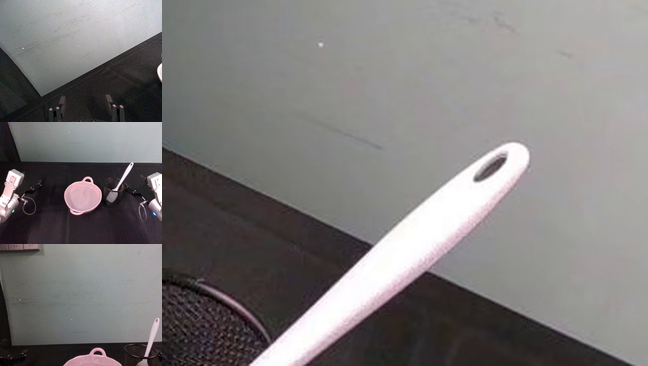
Looking through the camera, the spoon at (387, 272) is about 0.162m away.
In camera coordinates, the spot at pixel (435, 103) has a depth of 0.732m.
The camera sees the spot at pixel (414, 302) at a depth of 0.400m.
The spot at pixel (297, 357) has a depth from the camera of 0.164m.
